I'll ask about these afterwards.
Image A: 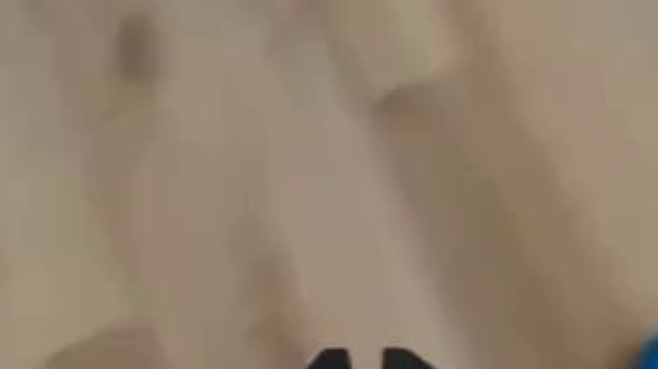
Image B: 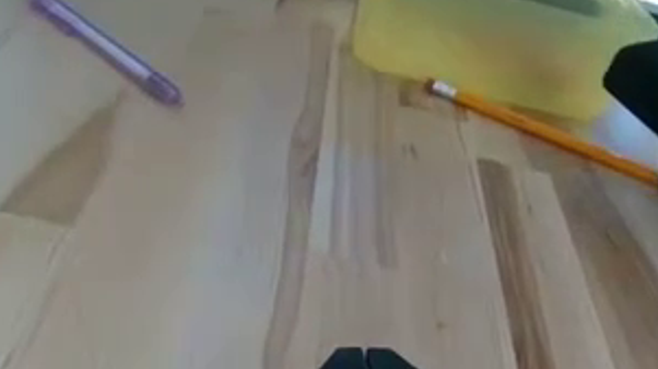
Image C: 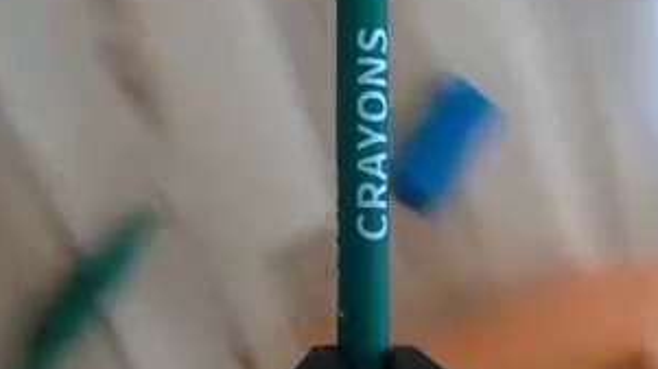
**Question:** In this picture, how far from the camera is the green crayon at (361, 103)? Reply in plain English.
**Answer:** 3.8 inches from the camera.

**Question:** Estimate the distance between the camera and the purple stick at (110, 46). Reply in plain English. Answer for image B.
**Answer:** Roughly 15.5 inches.

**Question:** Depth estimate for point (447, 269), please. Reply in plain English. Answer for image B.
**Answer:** Its depth is about 12.3 inches.

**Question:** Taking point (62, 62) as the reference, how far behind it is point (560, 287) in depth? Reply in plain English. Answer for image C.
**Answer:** I'd say 2.4 inches.

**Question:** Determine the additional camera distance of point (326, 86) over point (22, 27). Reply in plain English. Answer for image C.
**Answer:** 1.3 inches farther.

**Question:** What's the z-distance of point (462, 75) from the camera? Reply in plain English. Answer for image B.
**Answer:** Looks like 18.2 inches.

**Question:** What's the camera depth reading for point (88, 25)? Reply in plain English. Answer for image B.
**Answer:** Around 16.0 inches.

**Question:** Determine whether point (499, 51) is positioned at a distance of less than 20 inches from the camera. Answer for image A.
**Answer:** Yes.

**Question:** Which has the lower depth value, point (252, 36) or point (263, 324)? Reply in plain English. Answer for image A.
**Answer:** It looks like point (263, 324) is nearer.

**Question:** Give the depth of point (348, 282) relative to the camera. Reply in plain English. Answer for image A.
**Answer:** Its depth is about 9.1 inches.

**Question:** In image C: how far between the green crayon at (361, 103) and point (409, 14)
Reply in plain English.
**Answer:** roughly 7.0 inches

